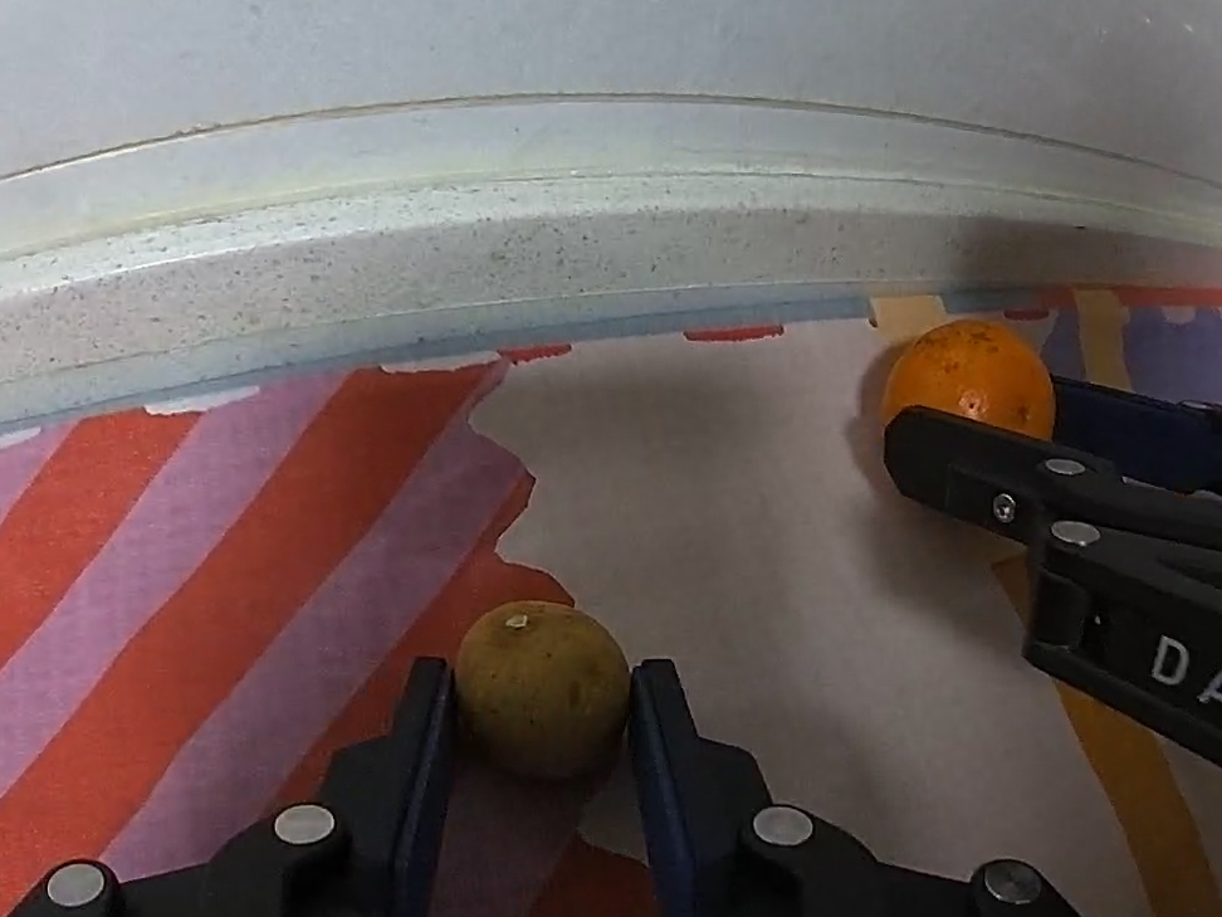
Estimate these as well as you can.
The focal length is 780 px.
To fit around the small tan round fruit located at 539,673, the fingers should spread 2.5 centimeters.
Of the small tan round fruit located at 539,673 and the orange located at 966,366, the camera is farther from the orange.
